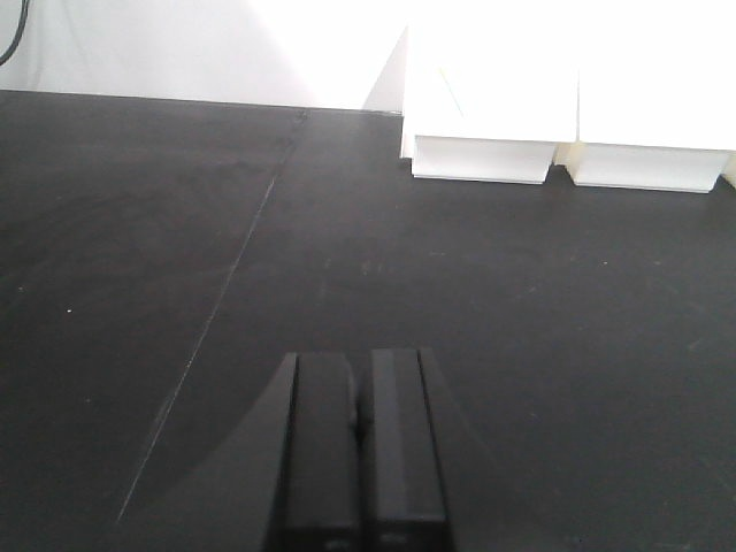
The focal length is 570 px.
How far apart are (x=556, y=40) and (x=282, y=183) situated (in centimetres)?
31.1

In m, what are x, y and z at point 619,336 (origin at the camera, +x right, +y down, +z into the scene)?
(0.170, 0.057, 0.369)

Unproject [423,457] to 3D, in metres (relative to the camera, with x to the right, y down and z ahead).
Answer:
(0.010, 0.030, 0.081)

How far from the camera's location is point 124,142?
615mm

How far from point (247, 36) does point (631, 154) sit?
0.464 m

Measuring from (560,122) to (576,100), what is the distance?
0.029m

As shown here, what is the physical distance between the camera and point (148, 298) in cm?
38.5

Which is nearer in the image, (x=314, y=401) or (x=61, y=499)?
(x=314, y=401)

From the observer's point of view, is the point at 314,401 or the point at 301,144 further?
the point at 301,144

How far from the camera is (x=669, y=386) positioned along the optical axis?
332 millimetres

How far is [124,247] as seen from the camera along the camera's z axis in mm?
437

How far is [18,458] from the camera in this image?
0.896 feet

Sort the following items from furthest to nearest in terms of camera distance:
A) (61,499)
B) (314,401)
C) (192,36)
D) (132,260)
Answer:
(192,36) → (132,260) → (61,499) → (314,401)

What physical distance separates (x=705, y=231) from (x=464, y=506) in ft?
1.671

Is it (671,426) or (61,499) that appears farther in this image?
(671,426)

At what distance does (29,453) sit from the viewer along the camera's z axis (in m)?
0.276

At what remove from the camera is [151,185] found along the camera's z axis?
1.742ft

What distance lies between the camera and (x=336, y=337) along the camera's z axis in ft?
1.173

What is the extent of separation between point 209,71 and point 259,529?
74.2 centimetres

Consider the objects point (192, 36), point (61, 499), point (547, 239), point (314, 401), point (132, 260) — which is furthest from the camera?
point (192, 36)

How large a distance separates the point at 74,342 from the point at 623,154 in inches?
18.84

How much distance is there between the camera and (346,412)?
94mm

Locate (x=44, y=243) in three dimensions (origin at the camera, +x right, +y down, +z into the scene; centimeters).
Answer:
(-23.9, -0.4, 43.8)
